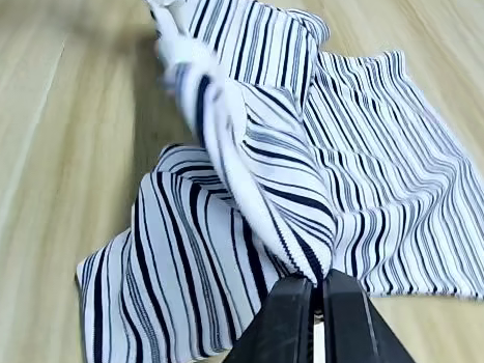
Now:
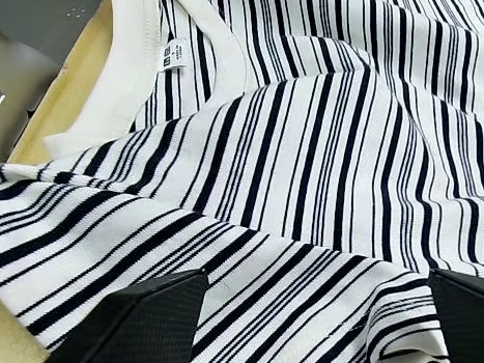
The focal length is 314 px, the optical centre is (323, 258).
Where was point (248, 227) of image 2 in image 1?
moved
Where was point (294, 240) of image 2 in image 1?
moved
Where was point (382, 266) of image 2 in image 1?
moved
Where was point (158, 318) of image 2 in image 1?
on the gripper
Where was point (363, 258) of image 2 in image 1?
moved
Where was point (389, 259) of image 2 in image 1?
moved
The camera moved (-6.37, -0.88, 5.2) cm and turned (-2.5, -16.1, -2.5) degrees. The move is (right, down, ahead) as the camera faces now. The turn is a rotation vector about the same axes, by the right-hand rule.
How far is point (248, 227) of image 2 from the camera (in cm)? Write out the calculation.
Same point in image 1: it moved, so can't triangulate
Depth by eye ~ 14.1 cm
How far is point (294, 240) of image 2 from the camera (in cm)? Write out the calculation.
Same point in image 1: it moved, so can't triangulate
Depth by eye ~ 14.2 cm
